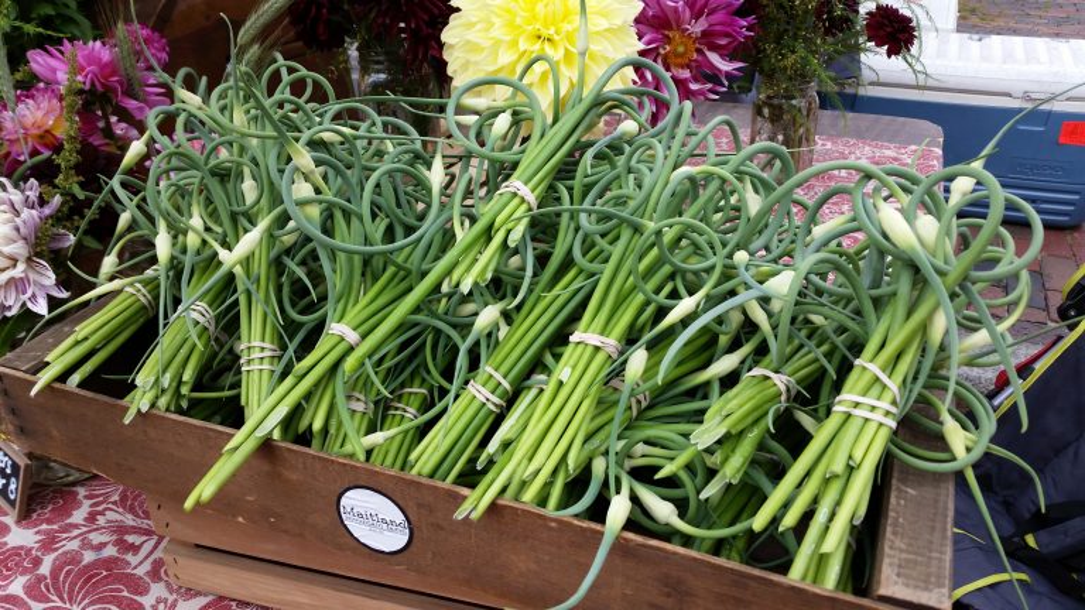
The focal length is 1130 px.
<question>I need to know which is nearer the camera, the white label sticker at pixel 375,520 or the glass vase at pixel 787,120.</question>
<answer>white label sticker</answer>
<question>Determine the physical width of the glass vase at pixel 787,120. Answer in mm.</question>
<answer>83</answer>
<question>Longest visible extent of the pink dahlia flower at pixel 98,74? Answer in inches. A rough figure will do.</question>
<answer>5</answer>
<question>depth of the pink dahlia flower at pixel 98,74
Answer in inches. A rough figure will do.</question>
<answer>38</answer>
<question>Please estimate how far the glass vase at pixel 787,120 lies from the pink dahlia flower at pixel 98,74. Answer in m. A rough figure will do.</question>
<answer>0.74</answer>
